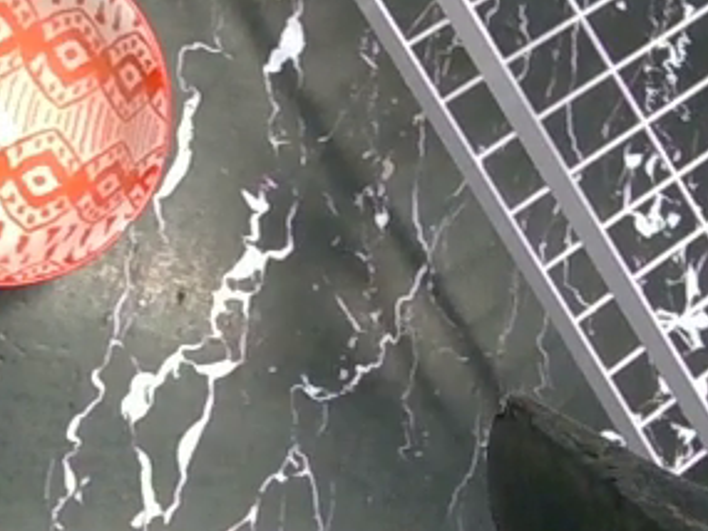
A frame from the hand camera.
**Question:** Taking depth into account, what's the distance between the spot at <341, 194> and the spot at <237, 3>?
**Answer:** approximately 0.093 m

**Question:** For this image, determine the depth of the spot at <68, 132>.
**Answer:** approximately 0.387 m

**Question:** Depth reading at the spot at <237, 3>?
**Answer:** approximately 0.458 m

